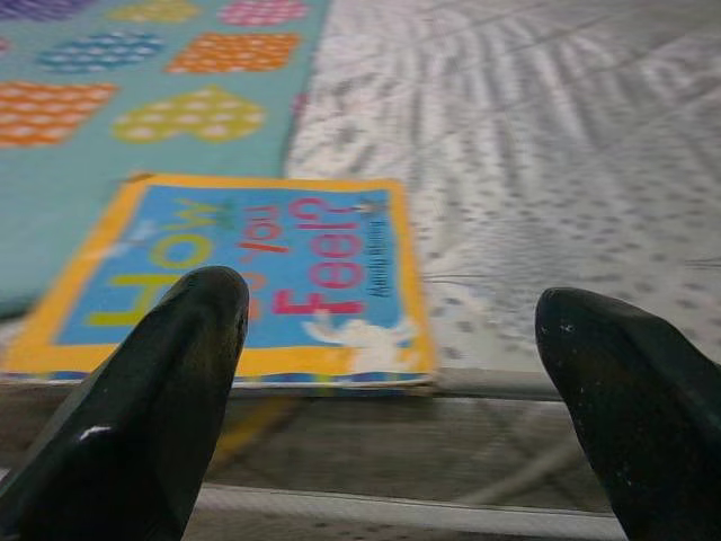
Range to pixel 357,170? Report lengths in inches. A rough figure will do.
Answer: 13
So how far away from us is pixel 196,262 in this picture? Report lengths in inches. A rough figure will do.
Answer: 10
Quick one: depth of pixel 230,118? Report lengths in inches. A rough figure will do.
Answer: 16
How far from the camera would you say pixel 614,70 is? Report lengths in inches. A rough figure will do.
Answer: 19
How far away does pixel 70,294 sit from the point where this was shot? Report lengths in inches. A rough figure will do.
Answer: 9
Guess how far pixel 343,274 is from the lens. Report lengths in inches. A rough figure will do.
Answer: 10
